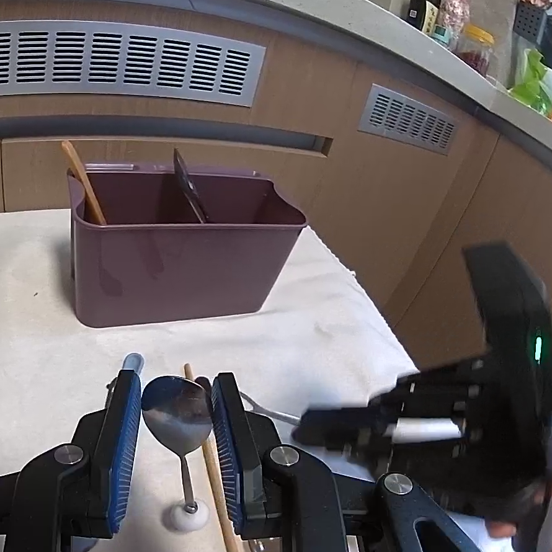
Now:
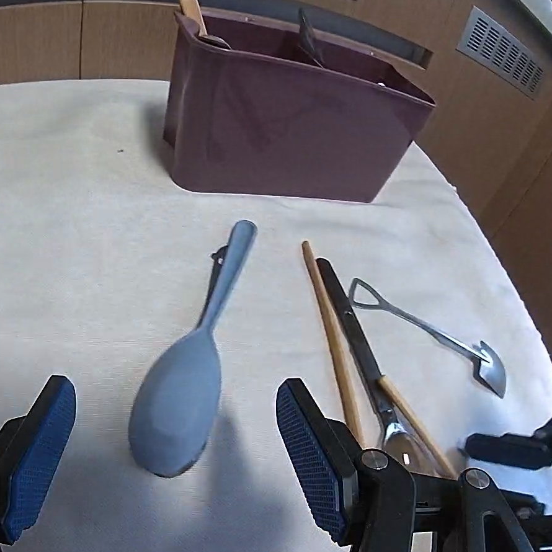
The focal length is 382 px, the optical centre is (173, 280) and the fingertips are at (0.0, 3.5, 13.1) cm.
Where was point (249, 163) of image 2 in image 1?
[144, 291]
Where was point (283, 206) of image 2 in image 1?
[170, 333]
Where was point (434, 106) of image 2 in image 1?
[305, 224]
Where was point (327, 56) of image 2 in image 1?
[204, 191]
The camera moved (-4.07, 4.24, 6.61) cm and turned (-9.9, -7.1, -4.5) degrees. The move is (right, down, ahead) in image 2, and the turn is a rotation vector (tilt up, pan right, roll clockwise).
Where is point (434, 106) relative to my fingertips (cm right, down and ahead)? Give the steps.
Same point in image 1: (305, 224)
Lens distortion: too large to triangulate
Estimated depth ≈ 20.5 cm
Right of the camera ≈ 18.6 cm
Down from the camera ≈ -12.4 cm
From the fingertips = (right, down, depth) - fingertips = (18.6, -12.4, 20.5) - (0.0, 3.5, 13.1) = (18.6, -15.9, 7.4) cm
Between the fingers? no
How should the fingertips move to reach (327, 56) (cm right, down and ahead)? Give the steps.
Same point in image 1: (204, 191)
Lens distortion: too large to triangulate
Estimated depth ≈ 24.6 cm
Right of the camera ≈ 12.1 cm
Down from the camera ≈ -17.7 cm
From the fingertips = (right, down, depth) - fingertips = (12.1, -17.7, 24.6) - (0.0, 3.5, 13.1) = (12.1, -21.2, 11.5) cm
Between the fingers? no
